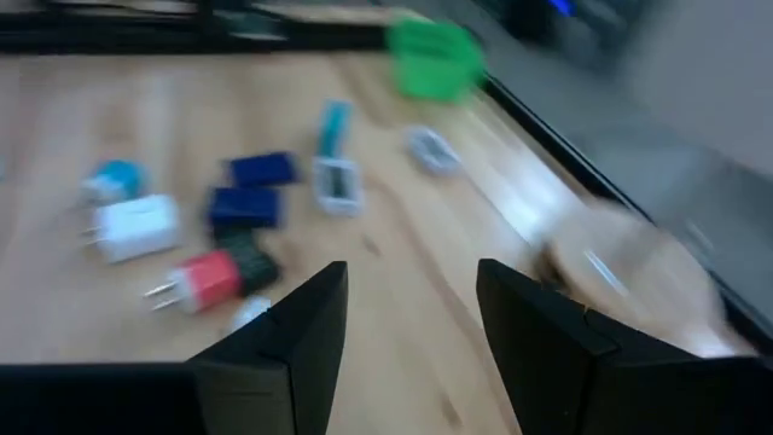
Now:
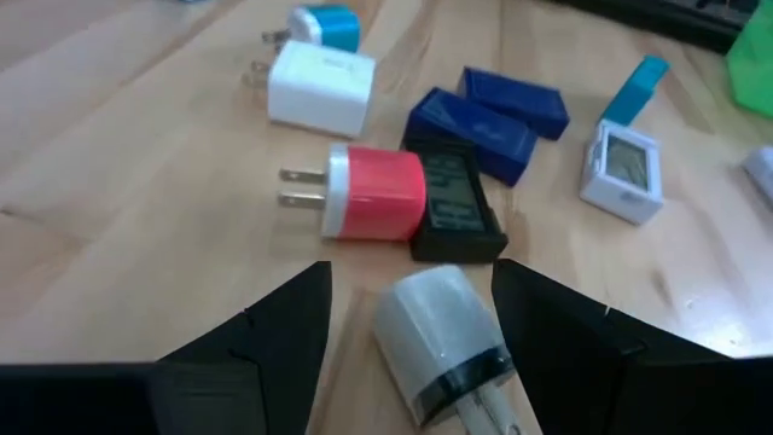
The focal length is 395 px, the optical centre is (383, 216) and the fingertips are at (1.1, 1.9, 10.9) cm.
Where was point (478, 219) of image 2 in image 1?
[268, 262]
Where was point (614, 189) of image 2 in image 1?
[334, 204]
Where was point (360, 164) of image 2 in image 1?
[193, 272]
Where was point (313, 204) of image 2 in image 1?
[173, 301]
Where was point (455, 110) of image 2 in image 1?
[234, 201]
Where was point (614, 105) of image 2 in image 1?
[323, 145]
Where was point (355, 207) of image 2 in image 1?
[201, 294]
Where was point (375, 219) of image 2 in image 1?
[213, 293]
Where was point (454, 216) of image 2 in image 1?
[255, 268]
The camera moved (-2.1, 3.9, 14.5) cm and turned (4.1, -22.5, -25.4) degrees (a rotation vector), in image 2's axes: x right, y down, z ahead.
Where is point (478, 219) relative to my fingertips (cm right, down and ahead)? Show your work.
Match in image 1: (268, 262)
Lens distortion: small
With the camera's turn undone = (268, 262) rotated by (-4.1, 22.5, 25.4) degrees = (407, 269)
Disparity in x = 407 - 478 = -71 px
Pixels from centre = 407 - 383 = 24 px
Depth = (focal length · move right - pixels from centre · move ahead) / disparity = (395 · (-2.1) - 24 · 14.5) / (-71) = (-829.5 - 348) / (-71) = -1177.5 / (-71) = 16.6 cm
Right of the camera = (x - centre x) · depth / focal length = (478 - 383) · 16.6 / 395 = 4.0 cm
Down from the camera = (y - centre y) · depth / focal length = (219 - 216) · 16.6 / 395 = 0.1 cm
Offset = (right, down, depth) - fingertips = (4.0, 0.1, 16.6) - (1.1, 1.9, 10.9) = (2.9, -1.8, 5.7) cm
Would the fingertips close on that exact spot? no
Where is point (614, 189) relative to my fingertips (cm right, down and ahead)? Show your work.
Match in image 1: (334, 204)
Lens distortion: small
With the camera's turn undone = (334, 204) rotated by (-4.1, 22.5, 25.4) degrees = (491, 246)
Disparity in x = 491 - 614 = -123 px
Pixels from centre = 491 - 383 = 108 px
Depth = (focal length · move right - pixels from centre · move ahead) / disparity = (395 · (-2.1) - 108 · 14.5) / (-123) = (-829.5 - 1566) / (-123) = -2395.5 / (-123) = 19.5 cm
Right of the camera = (x - centre x) · depth / focal length = (614 - 383) · 19.5 / 395 = 11.4 cm
Down from the camera = (y - centre y) · depth / focal length = (189 - 216) · 19.5 / 395 = -1.3 cm
Offset = (right, down, depth) - fingertips = (11.4, -1.3, 19.5) - (1.1, 1.9, 10.9) = (10.3, -3.2, 8.6) cm
Would the fingertips close on that exact spot? no
